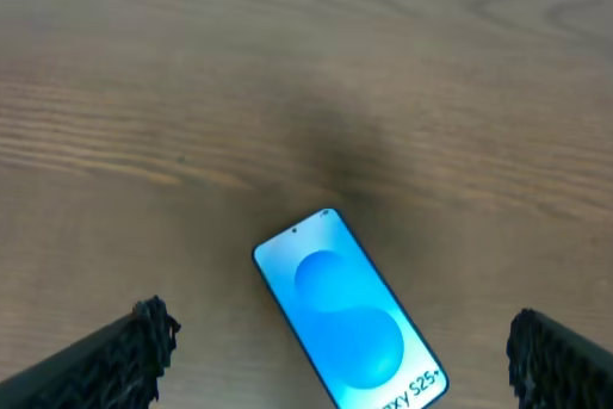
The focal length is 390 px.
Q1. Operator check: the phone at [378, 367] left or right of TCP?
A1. Right.

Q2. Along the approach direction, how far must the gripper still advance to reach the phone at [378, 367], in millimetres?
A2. Around 113 millimetres.

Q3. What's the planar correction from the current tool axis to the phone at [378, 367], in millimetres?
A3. 26 millimetres right and 148 millimetres down.

